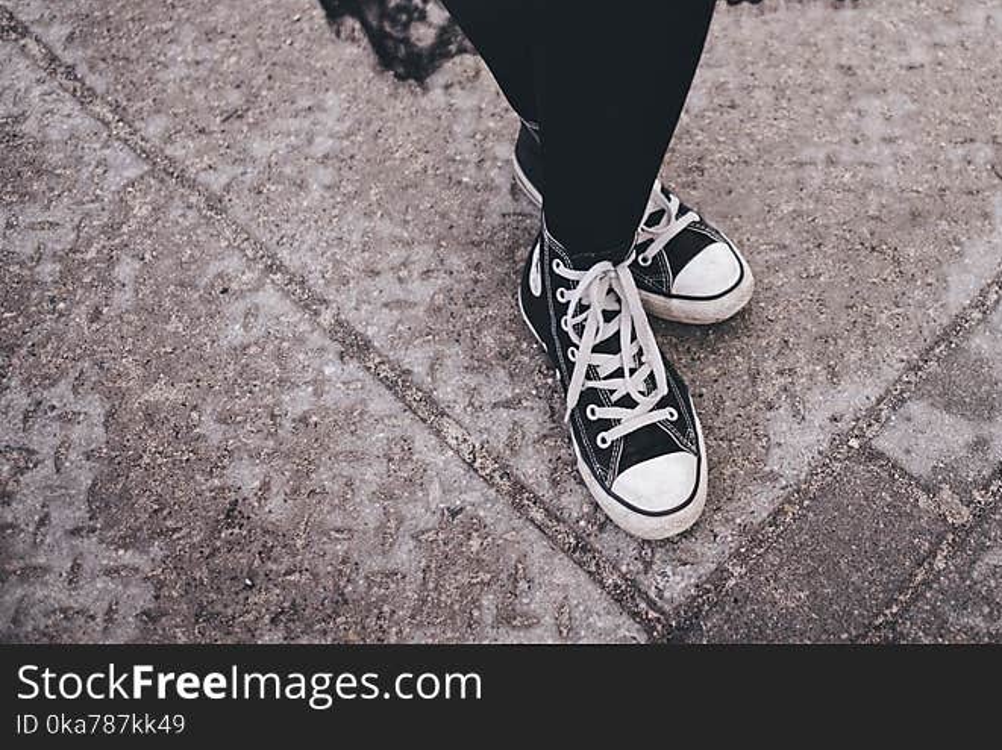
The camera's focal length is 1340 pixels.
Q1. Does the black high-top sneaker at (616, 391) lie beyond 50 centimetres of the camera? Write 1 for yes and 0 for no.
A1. 1

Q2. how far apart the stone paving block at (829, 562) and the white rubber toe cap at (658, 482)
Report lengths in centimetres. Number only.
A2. 14.5

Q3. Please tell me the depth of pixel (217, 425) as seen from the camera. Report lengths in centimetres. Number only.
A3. 107.8

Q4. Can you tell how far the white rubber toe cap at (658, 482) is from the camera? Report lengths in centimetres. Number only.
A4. 101.4

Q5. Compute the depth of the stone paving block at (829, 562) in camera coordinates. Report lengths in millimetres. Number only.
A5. 1021

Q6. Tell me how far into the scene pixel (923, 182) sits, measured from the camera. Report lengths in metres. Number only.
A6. 1.224

